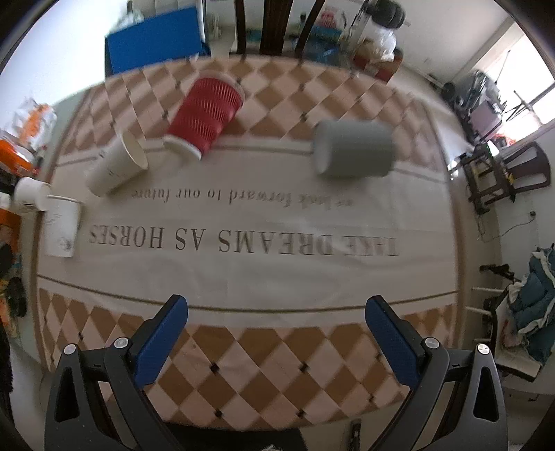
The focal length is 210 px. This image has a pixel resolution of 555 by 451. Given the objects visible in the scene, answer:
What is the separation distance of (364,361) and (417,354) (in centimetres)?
26.4

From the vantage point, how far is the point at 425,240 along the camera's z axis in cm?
31.5

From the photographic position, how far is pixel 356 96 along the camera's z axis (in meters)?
0.356

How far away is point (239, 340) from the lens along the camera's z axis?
253 mm

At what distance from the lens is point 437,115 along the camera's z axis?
398 millimetres

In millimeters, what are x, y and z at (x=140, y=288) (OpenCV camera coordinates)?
(-186, 72, 247)

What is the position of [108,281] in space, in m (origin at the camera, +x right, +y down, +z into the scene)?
(-0.248, 0.068, 0.241)

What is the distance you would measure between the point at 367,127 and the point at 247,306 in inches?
11.13

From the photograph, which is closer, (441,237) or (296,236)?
(296,236)

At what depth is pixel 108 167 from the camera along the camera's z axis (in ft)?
0.703

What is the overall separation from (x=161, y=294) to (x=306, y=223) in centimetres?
22.1

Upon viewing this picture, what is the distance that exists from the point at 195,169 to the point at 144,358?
276 millimetres

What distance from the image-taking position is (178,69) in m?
0.320

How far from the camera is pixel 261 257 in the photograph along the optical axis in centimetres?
27.6

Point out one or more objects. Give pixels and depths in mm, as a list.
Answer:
- red cup (205, 115): 237 mm

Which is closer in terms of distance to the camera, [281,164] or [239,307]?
[239,307]

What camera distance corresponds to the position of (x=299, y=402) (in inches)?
9.58
